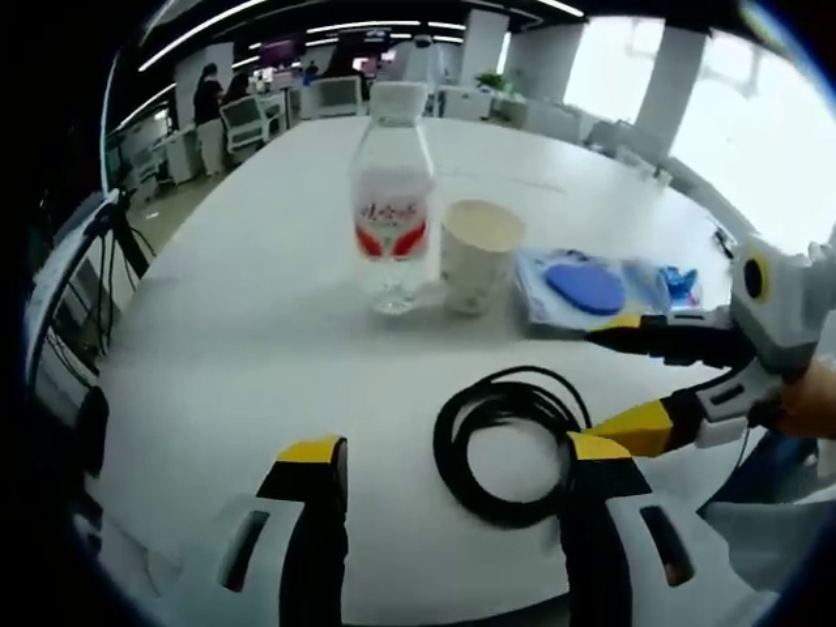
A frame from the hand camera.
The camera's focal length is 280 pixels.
Camera-wise, the white tabletop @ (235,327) or the blue packet, which is closer?
white tabletop
how far is the paper cup @ (478,255) from the small blue wrapper @ (673,281) in real life
(in m) Number only.
0.335
How big is the paper cup along its longest side? (in m) Number only.
0.096
From this vantage point, how far off is the small blue wrapper? (in m) Number only.
0.302
The paper cup less wide than 0.039 m? Answer yes or no.
no
Please tell me the depth of the paper cup as seen from the camera. (in m) Number only.
0.181
